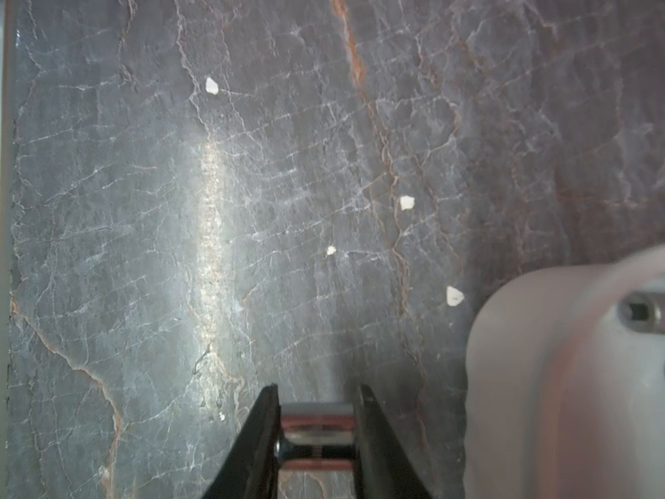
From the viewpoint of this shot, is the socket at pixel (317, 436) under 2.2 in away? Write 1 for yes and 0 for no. 0
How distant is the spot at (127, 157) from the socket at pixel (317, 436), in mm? Approx. 154 mm
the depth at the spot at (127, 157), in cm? Approx. 14.1 cm
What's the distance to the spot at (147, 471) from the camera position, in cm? Approx. 13.9 cm
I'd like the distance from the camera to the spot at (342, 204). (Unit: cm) Approx. 14.1 cm
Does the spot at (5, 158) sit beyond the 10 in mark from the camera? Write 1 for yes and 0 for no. 0
